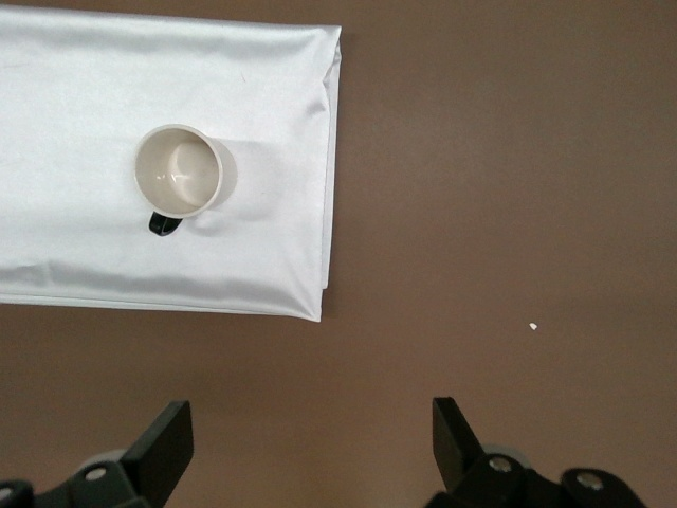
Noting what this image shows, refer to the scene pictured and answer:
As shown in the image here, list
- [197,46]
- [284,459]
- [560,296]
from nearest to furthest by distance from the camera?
1. [197,46]
2. [560,296]
3. [284,459]

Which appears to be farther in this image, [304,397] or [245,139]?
[304,397]

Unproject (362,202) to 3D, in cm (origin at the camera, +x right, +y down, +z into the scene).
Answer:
(2.6, -6.6, 51.1)

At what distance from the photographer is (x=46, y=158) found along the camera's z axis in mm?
492

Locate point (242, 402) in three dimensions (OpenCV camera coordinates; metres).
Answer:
(-0.135, 0.201, 0.558)

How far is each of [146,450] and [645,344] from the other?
0.64m

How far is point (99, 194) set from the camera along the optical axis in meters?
0.50

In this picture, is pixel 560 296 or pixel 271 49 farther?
pixel 560 296

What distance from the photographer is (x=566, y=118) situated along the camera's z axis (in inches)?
19.46

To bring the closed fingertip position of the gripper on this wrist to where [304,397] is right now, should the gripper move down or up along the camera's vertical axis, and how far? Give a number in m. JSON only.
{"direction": "down", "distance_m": 0.133}

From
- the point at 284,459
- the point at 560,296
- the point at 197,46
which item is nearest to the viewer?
the point at 197,46

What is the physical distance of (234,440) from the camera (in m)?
0.57

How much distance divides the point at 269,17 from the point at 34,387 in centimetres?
57.1

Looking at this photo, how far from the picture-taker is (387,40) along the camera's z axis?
1.568ft

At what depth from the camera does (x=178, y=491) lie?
1.909 feet

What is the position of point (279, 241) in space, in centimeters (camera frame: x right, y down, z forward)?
(-7.6, -1.7, 50.9)

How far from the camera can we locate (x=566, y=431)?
56.8cm

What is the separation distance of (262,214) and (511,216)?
31.2 centimetres

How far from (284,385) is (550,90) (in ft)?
1.65

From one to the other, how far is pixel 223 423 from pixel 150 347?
0.14m

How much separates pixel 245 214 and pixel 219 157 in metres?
0.08

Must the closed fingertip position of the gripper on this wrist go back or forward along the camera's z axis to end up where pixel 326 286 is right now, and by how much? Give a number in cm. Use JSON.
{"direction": "forward", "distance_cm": 35.5}

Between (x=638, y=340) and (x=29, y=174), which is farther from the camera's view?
(x=638, y=340)

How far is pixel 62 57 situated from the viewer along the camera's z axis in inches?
18.56

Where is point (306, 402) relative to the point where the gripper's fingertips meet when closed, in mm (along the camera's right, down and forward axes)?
(-37, 141, 395)

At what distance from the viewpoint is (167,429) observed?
12.7 centimetres

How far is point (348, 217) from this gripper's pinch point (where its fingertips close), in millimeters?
367
